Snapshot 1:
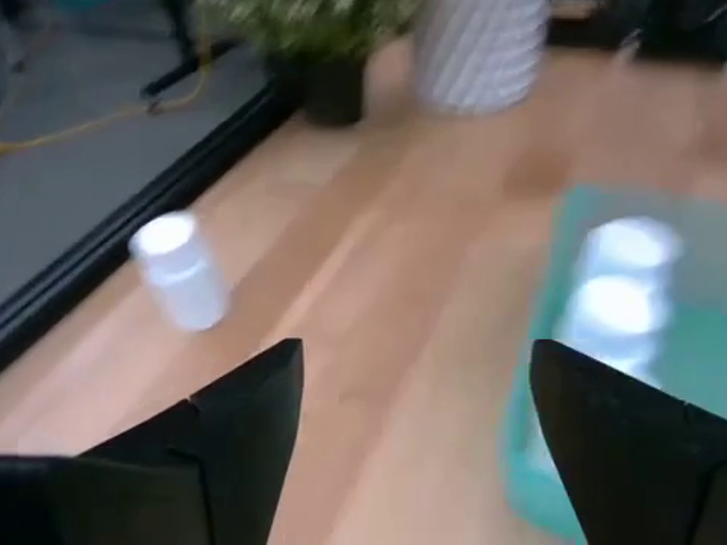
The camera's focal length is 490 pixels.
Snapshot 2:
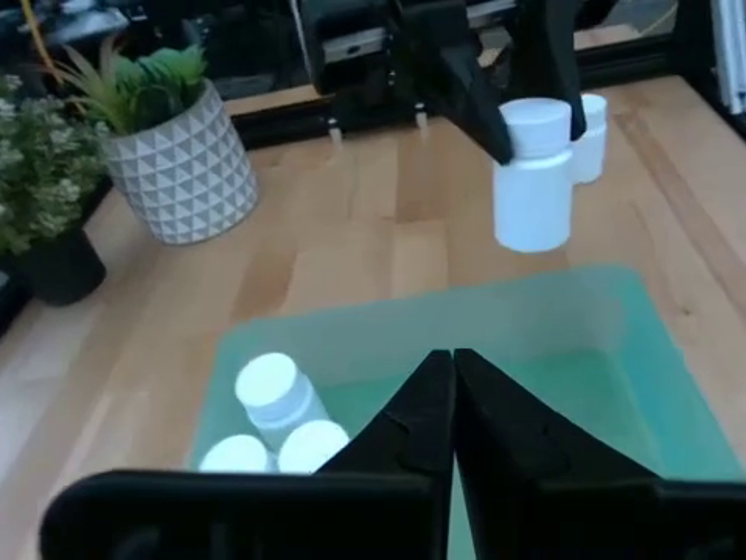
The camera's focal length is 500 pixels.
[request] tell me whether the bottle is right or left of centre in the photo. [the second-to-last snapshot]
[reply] left
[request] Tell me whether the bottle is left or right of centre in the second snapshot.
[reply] right
